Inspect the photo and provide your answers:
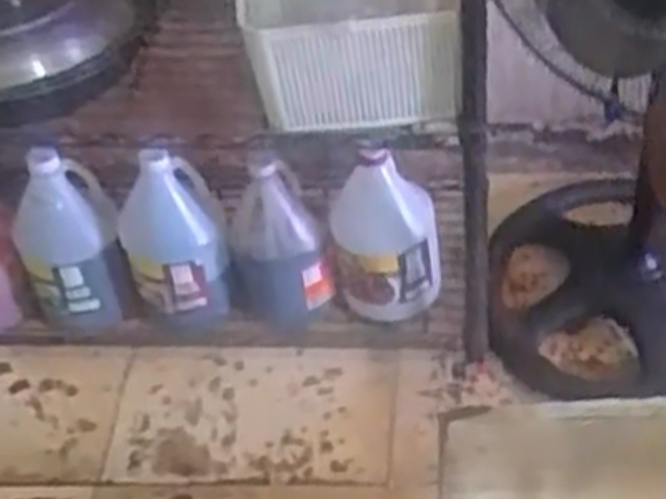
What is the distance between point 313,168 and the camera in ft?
7.500

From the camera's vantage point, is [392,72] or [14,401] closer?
[392,72]

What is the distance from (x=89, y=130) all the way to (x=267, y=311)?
0.381 metres

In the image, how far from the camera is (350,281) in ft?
5.535

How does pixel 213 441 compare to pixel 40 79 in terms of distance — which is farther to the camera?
pixel 213 441

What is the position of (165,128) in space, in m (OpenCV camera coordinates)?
(-0.225, -0.162, 1.584)

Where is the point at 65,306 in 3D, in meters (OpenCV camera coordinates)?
(-0.409, 0.092, 1.778)

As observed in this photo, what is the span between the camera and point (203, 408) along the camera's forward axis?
1761 mm

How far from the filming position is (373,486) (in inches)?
61.76

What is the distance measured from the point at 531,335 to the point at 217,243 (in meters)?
0.516

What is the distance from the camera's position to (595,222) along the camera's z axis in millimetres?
1876

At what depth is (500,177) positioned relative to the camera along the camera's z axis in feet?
6.977

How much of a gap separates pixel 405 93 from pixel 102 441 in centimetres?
74.7

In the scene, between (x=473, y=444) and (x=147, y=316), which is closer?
(x=473, y=444)

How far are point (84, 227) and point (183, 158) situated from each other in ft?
0.618

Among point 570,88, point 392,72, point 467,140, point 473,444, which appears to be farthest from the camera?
point 570,88

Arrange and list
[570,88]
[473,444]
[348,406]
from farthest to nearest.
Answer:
[570,88] → [348,406] → [473,444]

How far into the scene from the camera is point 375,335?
5.851ft

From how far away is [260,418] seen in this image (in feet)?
5.716

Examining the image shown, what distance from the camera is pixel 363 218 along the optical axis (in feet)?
5.305

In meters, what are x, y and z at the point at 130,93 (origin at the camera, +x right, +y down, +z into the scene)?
(-0.270, -0.208, 1.580)

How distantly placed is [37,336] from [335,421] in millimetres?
497

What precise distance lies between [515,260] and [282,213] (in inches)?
17.98
